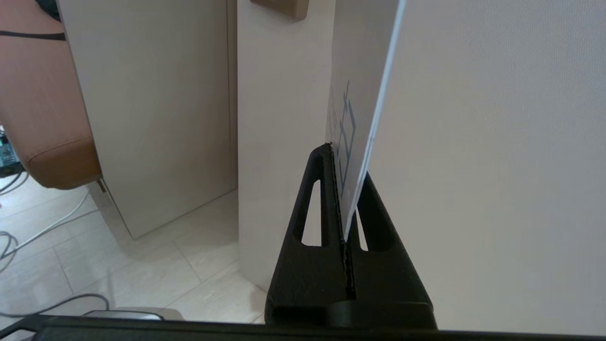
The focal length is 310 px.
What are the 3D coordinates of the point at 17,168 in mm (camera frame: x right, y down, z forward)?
(-1047, -6, 1106)

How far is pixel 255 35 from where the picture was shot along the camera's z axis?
0.358 meters

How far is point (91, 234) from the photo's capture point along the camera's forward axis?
1016 mm

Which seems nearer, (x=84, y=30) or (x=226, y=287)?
(x=84, y=30)

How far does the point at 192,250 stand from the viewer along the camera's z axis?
1.031 metres

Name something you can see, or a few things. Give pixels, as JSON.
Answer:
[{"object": "sign", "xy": [355, 109]}]

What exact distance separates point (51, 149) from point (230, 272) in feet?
1.956

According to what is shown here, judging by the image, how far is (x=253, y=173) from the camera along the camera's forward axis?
23.15 inches

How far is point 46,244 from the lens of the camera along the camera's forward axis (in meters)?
0.971

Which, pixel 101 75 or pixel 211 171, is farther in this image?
pixel 211 171

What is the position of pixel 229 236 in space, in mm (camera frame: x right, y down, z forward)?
(-265, 237, 1096)

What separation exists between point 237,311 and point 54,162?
0.628 m

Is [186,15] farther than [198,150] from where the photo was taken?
No

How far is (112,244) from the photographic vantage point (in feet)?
3.295

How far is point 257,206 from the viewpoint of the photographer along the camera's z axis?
651 mm

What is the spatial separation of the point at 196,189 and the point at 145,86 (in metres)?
0.450

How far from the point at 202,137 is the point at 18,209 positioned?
688mm

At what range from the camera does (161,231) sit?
1067 mm
